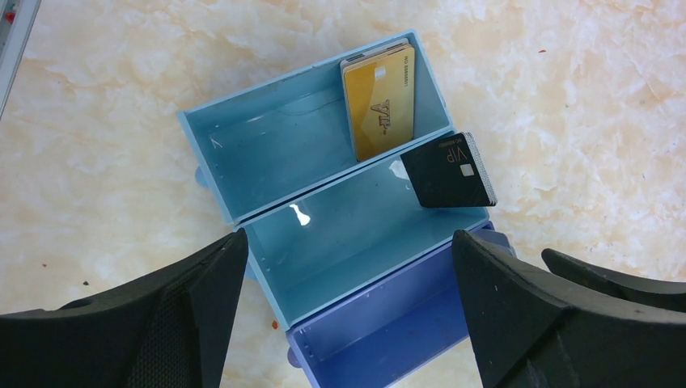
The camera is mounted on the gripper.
In a top-to-bottom list of what's in the photo, would the yellow-gold card at (x=377, y=77) be placed ahead of the black card at (x=444, y=165)?
[a] yes [b] no
Answer: a
If you pan a magnifier upward starting at the photo's bottom edge, which of the black card at (x=444, y=165) or the yellow-gold card at (x=377, y=77) does it pass over first?
[a] the yellow-gold card [b] the black card
Answer: b
Which direction in the camera image, right or left, would you advise sending the gripper so it ends up farther from the black card at (x=444, y=165)?
[a] right [b] left
Answer: b
